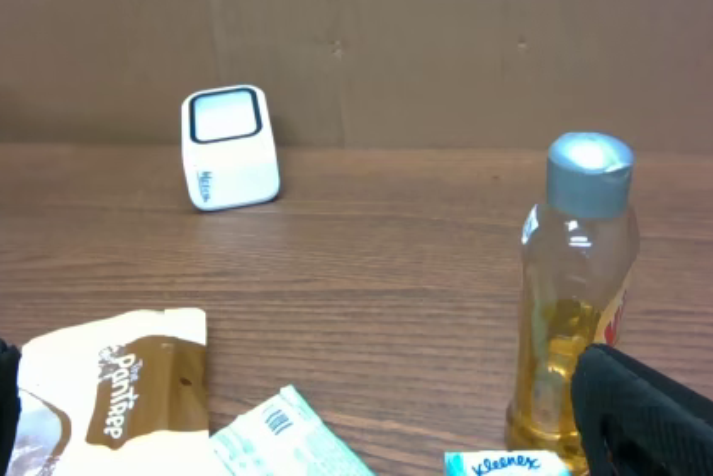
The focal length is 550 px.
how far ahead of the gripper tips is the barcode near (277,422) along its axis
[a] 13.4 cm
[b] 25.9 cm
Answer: a
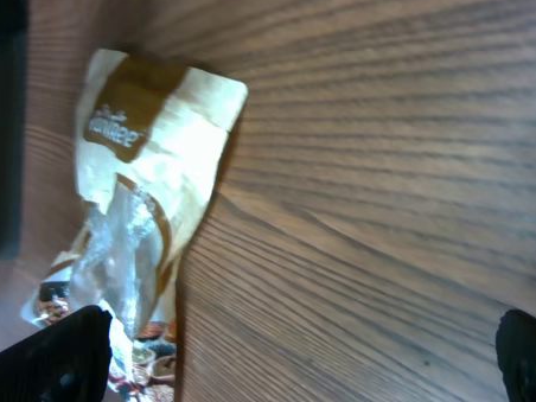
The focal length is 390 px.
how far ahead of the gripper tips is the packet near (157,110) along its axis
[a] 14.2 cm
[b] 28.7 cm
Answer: a
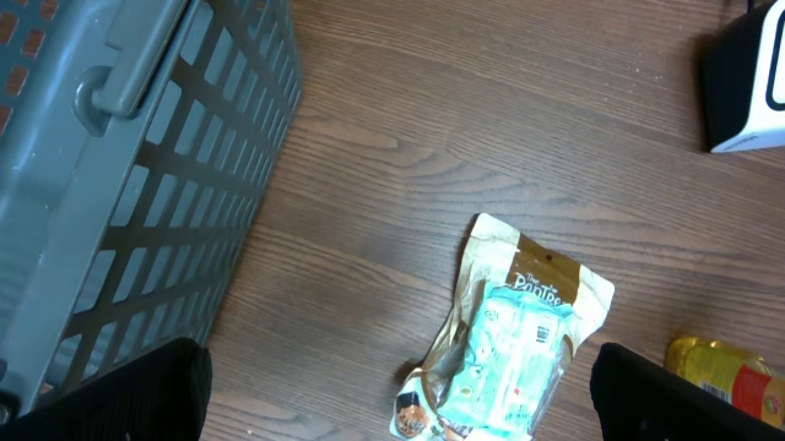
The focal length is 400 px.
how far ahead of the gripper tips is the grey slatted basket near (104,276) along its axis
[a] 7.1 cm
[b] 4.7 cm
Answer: a
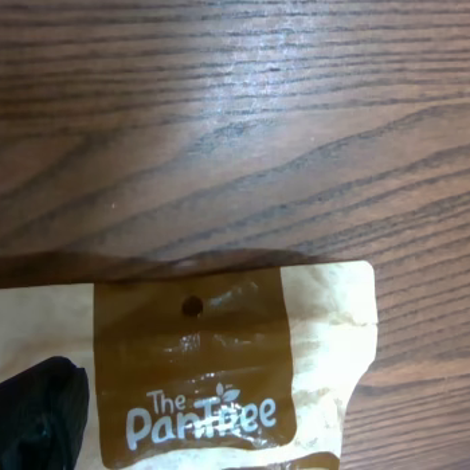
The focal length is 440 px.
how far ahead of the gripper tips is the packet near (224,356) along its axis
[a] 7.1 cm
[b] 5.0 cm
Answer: b
